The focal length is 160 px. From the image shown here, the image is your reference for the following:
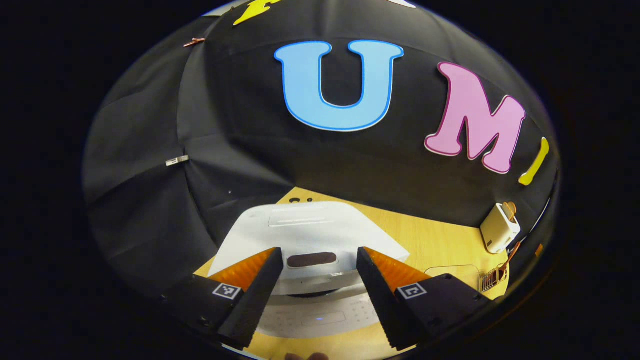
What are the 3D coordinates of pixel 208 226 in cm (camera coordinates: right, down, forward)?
(-55.6, 24.3, 63.1)

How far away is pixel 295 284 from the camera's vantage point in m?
0.139

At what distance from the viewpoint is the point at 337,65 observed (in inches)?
11.69

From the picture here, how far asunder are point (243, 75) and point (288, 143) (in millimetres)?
330

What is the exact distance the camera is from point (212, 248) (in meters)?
0.614

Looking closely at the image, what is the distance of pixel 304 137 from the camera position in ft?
1.580

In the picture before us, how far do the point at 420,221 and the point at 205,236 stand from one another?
99.3cm

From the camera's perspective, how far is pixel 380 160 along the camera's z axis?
17.84 inches

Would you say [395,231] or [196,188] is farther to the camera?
[196,188]

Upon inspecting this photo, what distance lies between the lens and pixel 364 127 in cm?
39.3

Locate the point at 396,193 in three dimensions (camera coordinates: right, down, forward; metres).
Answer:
(0.275, 0.041, 0.527)

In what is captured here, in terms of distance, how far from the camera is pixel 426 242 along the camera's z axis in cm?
45.8

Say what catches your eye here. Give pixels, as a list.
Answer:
- chopstick holder [493, 280]
- rice cooker [320, 234]

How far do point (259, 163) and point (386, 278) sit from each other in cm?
65.4

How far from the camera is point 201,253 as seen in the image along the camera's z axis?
1.823 ft

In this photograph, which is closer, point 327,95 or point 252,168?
point 327,95

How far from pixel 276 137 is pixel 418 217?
663 millimetres

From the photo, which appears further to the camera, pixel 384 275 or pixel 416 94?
pixel 416 94
